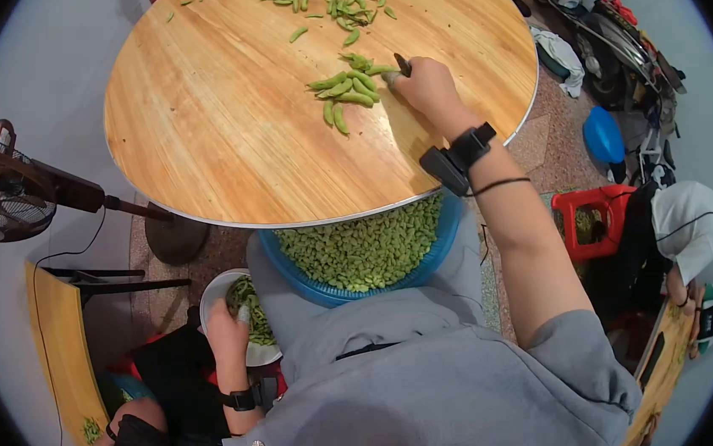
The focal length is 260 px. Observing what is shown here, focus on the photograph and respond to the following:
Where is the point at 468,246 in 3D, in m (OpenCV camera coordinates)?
(0.254, 0.055, 0.548)

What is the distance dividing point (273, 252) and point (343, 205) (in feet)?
0.757

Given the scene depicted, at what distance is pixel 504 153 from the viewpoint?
10.36 inches

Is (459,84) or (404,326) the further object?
(459,84)

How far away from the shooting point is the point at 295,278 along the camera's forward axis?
49.2 cm

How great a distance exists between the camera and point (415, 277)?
19.70 inches

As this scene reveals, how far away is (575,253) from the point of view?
957 millimetres

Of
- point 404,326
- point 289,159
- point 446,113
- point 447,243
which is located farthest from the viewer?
point 447,243

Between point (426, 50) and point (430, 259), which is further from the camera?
point (430, 259)

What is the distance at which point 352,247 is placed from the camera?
19.81 inches

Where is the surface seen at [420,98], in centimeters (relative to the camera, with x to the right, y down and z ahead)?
(8.1, -15.6, 29.4)

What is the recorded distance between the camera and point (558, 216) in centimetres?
114.6

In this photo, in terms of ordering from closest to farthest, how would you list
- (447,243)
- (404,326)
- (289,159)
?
(404,326) → (289,159) → (447,243)

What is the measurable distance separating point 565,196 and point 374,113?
1.315 meters

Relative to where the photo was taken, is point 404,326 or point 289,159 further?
point 289,159

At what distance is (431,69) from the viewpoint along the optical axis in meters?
0.285

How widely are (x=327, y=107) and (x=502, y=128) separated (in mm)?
292

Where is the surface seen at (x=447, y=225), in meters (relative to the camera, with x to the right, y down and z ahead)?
(0.191, 0.005, 0.524)

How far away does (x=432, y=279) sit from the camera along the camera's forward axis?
48.7cm

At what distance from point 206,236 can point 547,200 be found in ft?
5.798

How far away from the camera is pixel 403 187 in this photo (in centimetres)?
34.7

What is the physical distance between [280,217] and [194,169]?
0.556ft

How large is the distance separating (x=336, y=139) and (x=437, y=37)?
0.981 ft
